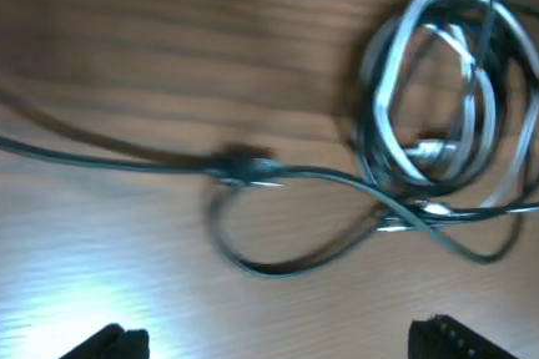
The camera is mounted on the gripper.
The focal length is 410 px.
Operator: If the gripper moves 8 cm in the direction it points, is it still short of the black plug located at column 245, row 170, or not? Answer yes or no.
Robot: yes
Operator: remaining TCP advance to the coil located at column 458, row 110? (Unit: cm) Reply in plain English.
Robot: The forward offset of the coil located at column 458, row 110 from the gripper's fingertips along the gripper's axis is 18.7 cm.
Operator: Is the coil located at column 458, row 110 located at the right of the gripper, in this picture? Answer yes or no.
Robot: yes
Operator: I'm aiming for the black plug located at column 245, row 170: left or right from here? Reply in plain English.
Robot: To center on the black plug located at column 245, row 170, the arm must translate left.
